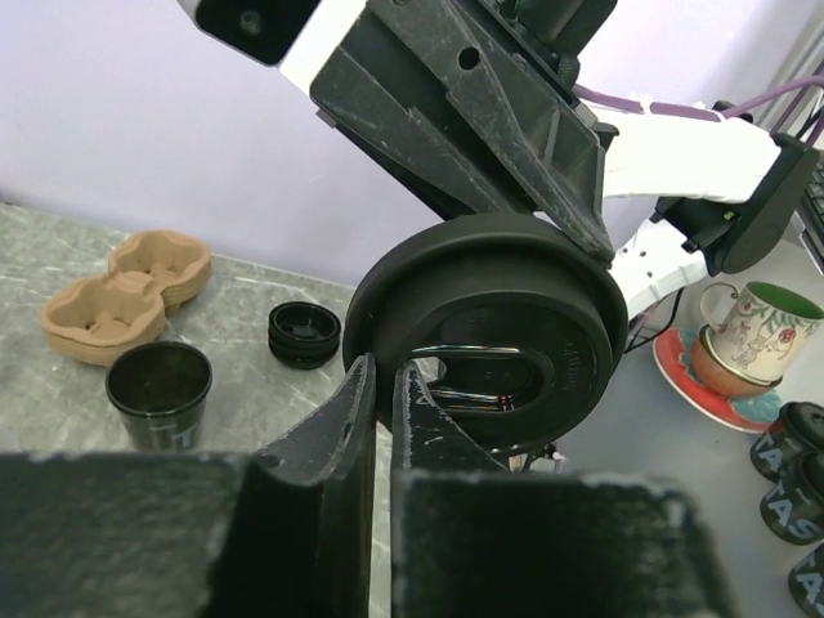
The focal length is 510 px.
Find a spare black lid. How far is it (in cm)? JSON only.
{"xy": [305, 335], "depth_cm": 63.2}
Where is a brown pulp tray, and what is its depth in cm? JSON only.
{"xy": [122, 291], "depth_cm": 57.6}
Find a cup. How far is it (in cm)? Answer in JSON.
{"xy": [159, 390], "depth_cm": 50.1}
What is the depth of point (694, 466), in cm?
67.1
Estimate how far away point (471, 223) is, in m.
0.13
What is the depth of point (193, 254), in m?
0.66
